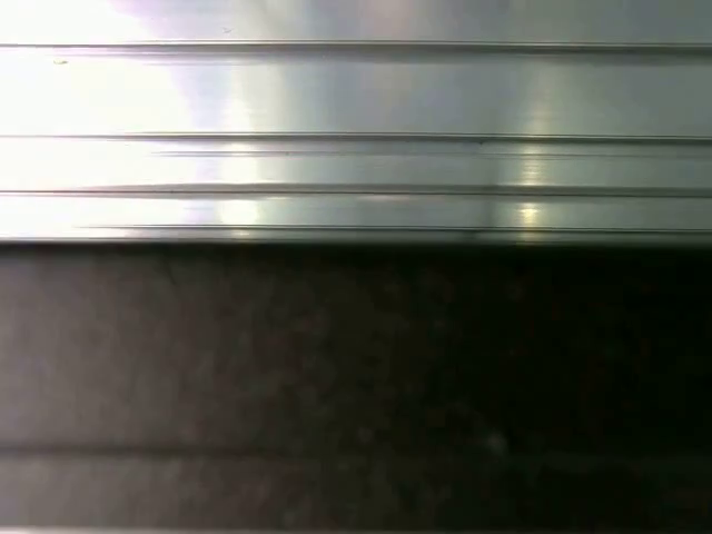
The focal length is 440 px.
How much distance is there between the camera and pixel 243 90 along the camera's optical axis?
0.609 ft

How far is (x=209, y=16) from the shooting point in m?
0.185

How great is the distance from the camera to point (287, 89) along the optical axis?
0.185 m

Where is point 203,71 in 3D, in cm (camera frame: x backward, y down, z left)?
(-18.6, -8.7, 6.4)

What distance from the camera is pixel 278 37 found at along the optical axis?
185 millimetres

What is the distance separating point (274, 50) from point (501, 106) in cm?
9.8

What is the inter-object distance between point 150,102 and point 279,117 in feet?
0.184

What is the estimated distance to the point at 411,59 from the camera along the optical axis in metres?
0.183

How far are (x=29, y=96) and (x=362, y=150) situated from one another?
146 millimetres

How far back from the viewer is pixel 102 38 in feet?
0.610

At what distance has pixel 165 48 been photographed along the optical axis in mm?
186

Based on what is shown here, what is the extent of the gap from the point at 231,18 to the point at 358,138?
75 mm

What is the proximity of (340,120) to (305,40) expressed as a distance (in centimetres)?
3.7

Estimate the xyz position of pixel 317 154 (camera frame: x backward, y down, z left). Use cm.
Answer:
(-18.5, -5.1, 1.5)

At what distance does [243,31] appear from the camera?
0.185m

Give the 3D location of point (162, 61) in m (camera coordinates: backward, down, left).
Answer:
(-0.186, -0.091, 0.081)

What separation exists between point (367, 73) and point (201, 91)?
0.232 ft

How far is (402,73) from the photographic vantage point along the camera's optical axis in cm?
18.3
